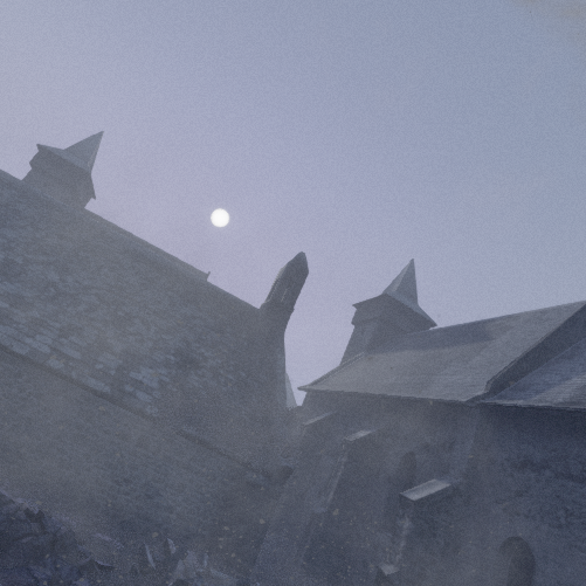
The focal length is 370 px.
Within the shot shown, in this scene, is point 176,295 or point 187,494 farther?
point 176,295

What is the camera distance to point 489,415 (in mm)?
11933

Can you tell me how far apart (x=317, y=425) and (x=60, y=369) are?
1255 centimetres

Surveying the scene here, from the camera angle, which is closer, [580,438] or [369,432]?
[580,438]

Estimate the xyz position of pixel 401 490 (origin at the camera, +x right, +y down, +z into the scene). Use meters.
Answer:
(3.66, 6.80, 13.47)

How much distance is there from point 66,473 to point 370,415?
11.7 m

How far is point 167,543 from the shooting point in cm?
896

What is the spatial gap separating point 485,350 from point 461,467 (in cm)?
580

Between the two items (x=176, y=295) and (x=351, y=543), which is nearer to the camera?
(x=351, y=543)

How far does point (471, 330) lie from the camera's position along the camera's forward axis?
19.2m

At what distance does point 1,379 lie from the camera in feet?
31.5

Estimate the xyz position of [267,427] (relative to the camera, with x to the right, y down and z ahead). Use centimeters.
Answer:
(-90, 441, 1239)

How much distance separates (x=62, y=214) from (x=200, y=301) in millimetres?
7640

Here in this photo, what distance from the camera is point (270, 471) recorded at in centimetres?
1146

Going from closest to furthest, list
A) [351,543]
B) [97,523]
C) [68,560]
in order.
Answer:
[68,560] < [97,523] < [351,543]

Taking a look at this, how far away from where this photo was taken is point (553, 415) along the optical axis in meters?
10.3

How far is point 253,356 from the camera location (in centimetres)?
1581

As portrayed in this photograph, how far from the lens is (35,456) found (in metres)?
9.53

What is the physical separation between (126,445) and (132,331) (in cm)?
397

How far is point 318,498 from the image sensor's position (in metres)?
16.9

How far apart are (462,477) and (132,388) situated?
389 inches

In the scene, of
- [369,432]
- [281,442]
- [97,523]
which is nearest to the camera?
[97,523]

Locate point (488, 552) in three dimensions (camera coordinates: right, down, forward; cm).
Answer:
(479, 646, 997)
